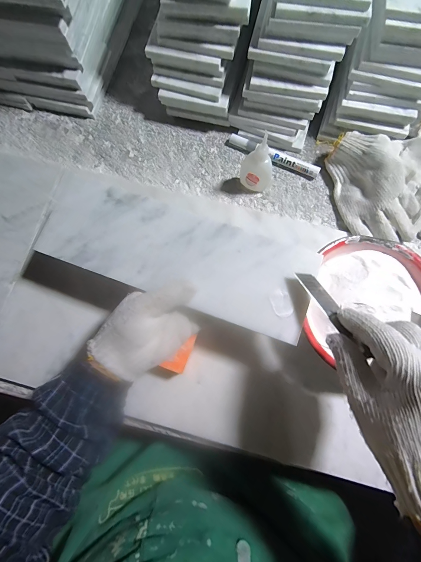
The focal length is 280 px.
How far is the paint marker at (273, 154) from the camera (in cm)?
41.7
